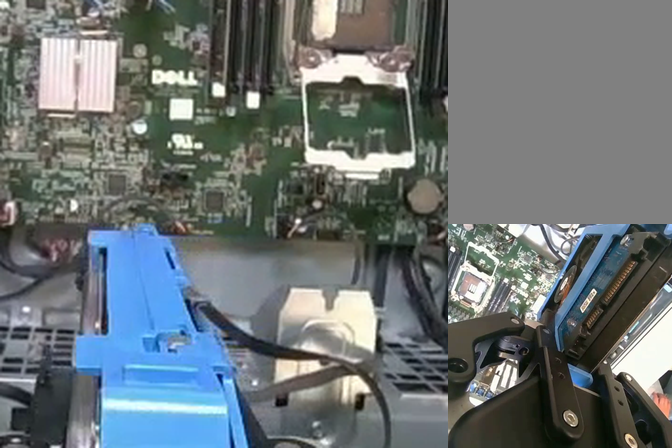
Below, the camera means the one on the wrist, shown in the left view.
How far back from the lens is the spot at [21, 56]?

42.6 cm

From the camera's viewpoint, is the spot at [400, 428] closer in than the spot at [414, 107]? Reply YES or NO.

YES

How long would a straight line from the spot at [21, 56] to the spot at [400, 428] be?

28.5 cm

